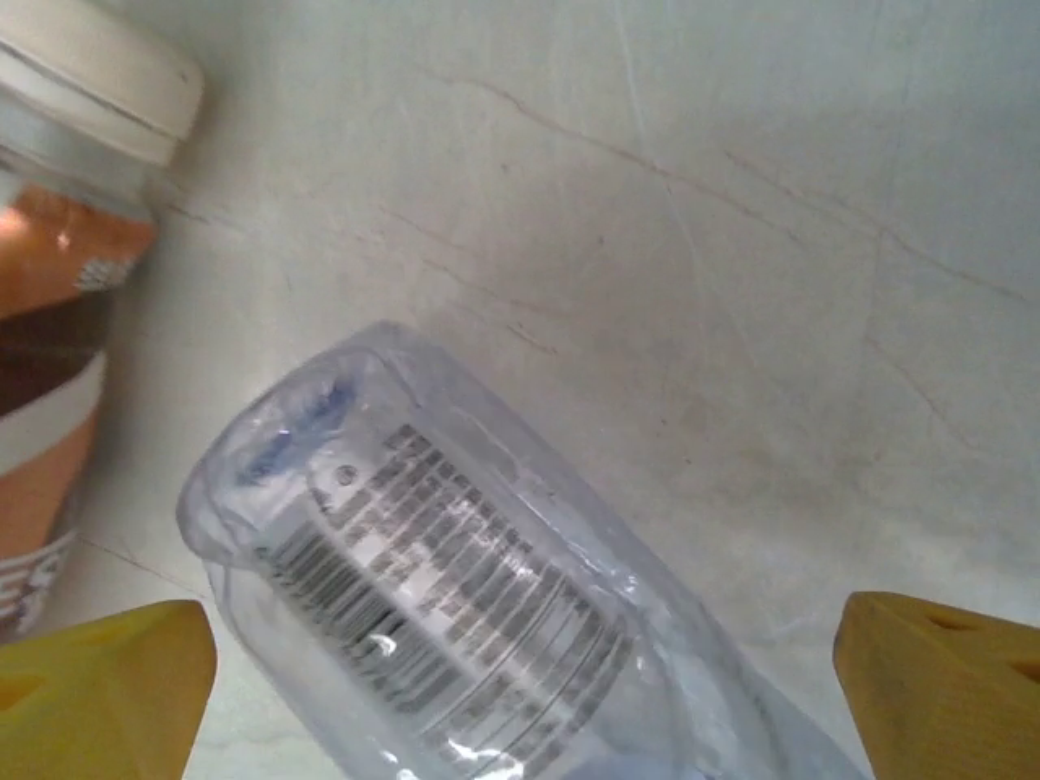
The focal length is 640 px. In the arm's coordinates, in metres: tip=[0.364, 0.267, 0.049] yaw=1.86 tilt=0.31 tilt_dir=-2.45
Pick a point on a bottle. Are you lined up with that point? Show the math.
Bottle: at (99, 98)
Where the gripper would land: (543, 540)
Offset right in the image ≈ -0.065 m
Offset up in the image ≈ 0.079 m
Image right, in the arm's axes = (cos(yaw), sin(yaw)) = (cos(1.86), sin(1.86)) = (-0.285, 0.958)
Image up, in the arm's axes = (-sin(yaw), cos(yaw)) = (-0.958, -0.285)
Move = offset right · image right + offset up · image up = -0.065 · (-0.285, 0.958) + 0.079 · (-0.958, -0.285) = (-0.057, -0.085) m
Goal = tip + move = (0.364, 0.267) + (-0.057, -0.085) = (0.307, 0.182) m
Length of the move = √((-0.057)² + (-0.085)²) = 0.102 m
Lined up (within 0.02 m)? 0.102 ≥ 0.02, so no
